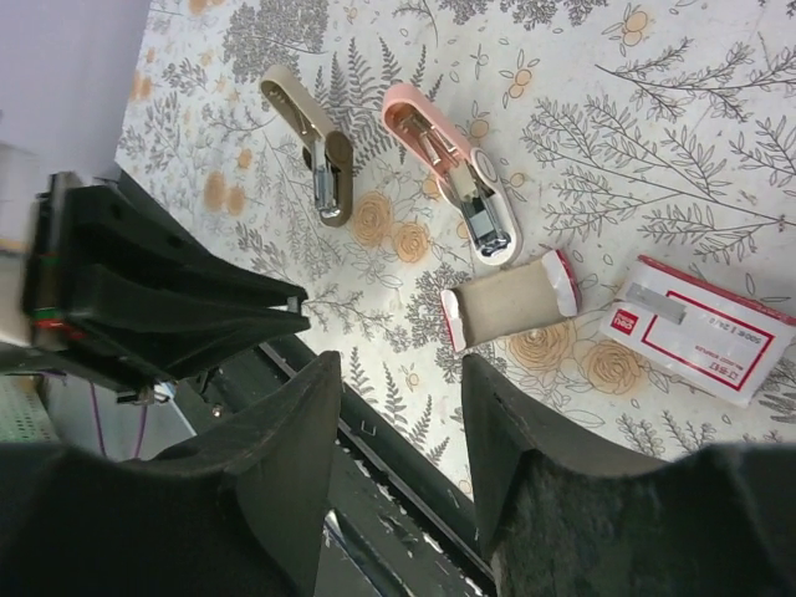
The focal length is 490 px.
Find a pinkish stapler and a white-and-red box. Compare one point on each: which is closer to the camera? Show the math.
Pinkish stapler: at (468, 180), depth ≈ 27.5 cm
White-and-red box: at (717, 338), depth ≈ 20.3 cm
Compare the depths: 20.3 < 27.5
Closer to the camera: white-and-red box
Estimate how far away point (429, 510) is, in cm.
31.9
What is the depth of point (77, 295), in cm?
18.5
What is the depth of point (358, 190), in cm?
35.4
